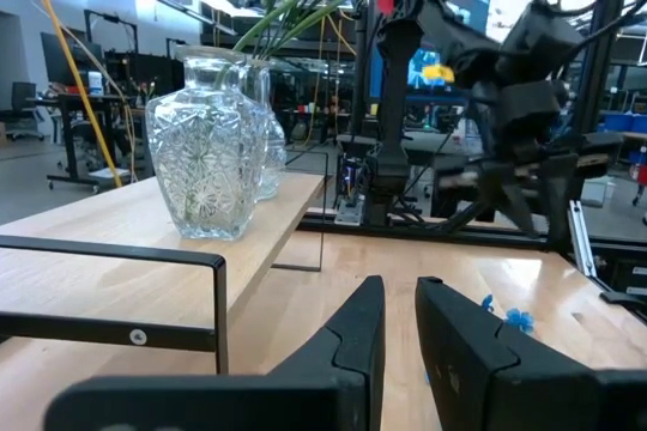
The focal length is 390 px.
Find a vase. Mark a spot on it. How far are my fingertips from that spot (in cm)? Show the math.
Where the fingertips would meet: pixel (397, 287), depth ≈ 11.0 cm
Vase: pixel (205, 121), depth ≈ 24.4 cm
Forward = object depth - fingertip depth = 24.4 - 11.0 = 13.4 cm
Right of the fingertips ≈ -10.9 cm
Down from the fingertips ≈ -8.1 cm
Total distance = √(forward² + right² + down²) = √(13.4² + (-10.9)² + (-8.1)²) = 19.1 cm
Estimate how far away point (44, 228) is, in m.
0.26
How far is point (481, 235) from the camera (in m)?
0.80
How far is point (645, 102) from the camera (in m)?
4.23
